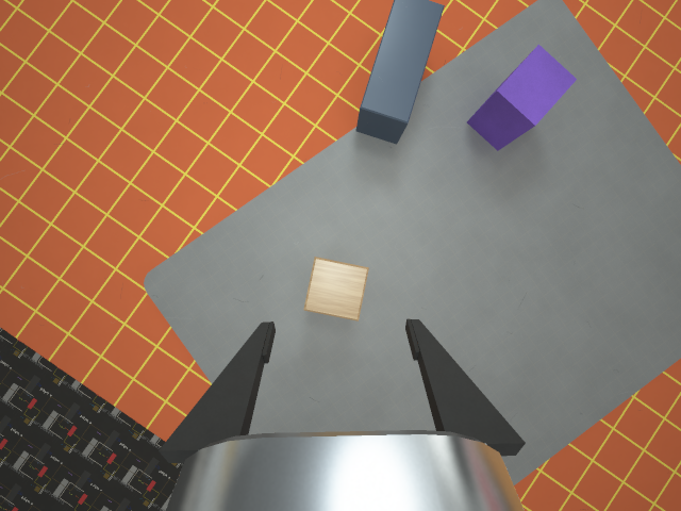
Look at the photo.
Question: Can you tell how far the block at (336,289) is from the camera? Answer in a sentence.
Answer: That's 199 mm.

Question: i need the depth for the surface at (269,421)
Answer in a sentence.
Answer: It's 237 mm away.

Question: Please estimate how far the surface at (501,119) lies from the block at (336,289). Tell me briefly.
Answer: Looks like 180 mm.

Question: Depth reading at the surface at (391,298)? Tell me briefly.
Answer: Estimated at 241 mm.

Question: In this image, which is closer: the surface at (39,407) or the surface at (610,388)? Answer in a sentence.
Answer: The surface at (610,388) is nearer the lens.

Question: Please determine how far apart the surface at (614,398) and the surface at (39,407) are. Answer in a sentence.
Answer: My estimate is 1541 mm.

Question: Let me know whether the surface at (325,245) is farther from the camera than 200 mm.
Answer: Yes.

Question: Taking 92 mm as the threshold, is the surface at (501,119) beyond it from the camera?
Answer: Yes.

